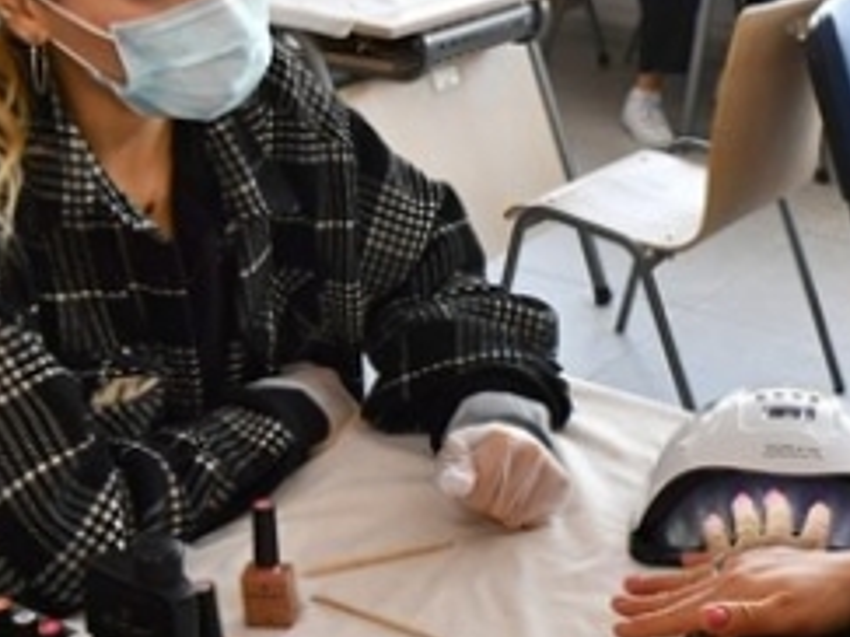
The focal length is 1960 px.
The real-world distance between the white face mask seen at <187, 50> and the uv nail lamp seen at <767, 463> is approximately 49 centimetres.
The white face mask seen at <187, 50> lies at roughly 134 centimetres from the camera.
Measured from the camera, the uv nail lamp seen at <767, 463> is 127 centimetres away.
